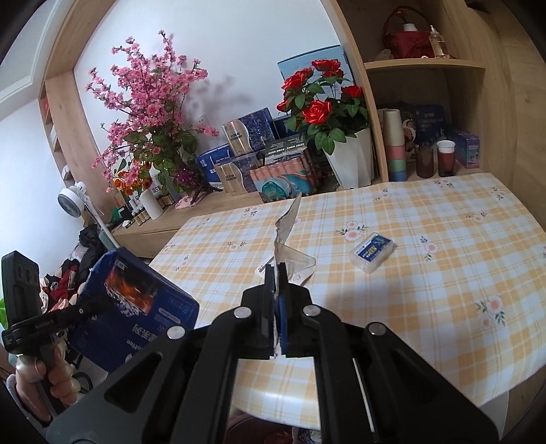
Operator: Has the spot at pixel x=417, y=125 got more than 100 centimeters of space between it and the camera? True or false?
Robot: false
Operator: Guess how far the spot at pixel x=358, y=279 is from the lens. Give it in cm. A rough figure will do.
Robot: 34 centimeters
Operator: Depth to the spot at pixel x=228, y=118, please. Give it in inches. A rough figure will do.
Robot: 39 inches
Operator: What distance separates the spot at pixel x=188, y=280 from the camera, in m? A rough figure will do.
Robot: 0.50 meters
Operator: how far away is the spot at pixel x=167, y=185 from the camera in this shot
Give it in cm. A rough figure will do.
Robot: 121 centimeters
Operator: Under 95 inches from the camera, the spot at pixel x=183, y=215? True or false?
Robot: true
